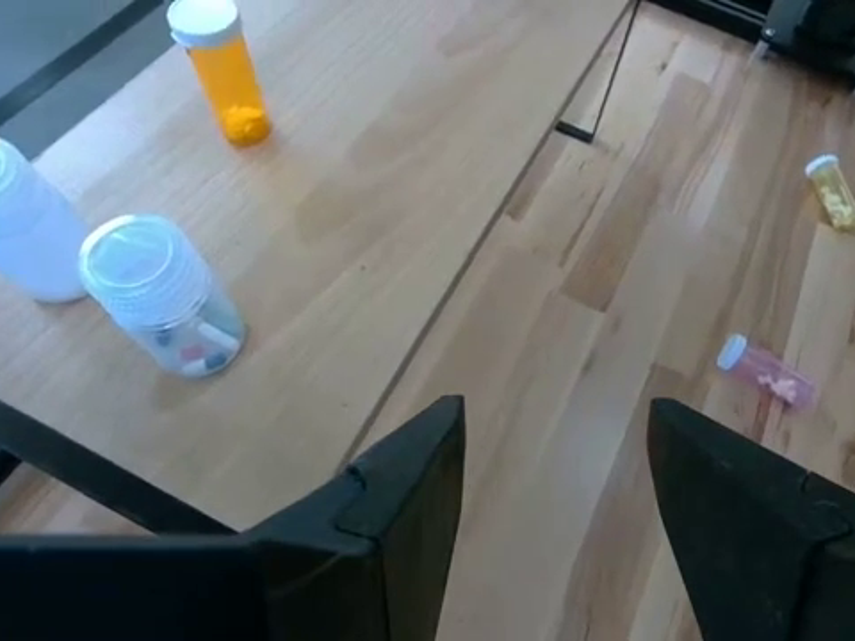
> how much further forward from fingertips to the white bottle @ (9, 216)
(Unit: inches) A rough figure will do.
around 4 in
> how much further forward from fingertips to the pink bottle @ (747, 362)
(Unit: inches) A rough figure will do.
around 11 in
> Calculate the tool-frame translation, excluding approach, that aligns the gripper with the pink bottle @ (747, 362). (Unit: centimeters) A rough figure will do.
15 cm right, 11 cm down
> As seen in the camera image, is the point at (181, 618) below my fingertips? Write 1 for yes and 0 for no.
1
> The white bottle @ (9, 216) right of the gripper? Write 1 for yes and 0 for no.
0
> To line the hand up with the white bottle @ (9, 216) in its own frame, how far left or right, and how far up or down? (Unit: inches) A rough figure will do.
7 in left, 1 in up
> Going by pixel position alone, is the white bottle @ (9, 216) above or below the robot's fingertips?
above
